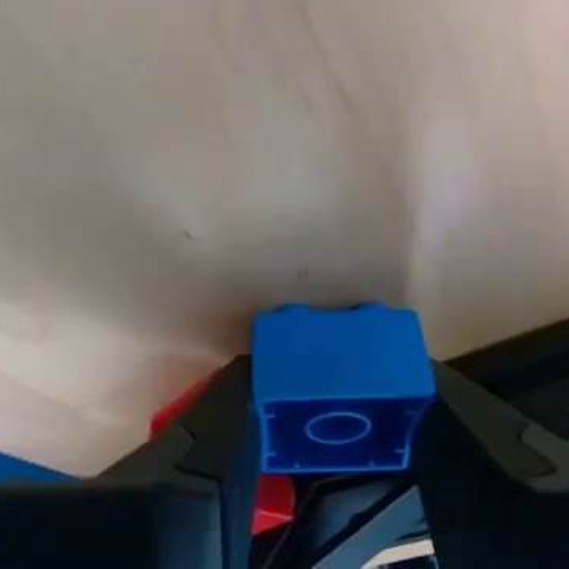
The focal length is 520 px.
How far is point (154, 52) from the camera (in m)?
0.06
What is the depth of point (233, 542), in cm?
7.3
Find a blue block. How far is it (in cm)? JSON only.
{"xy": [342, 364], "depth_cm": 8.9}
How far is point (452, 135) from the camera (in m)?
0.07
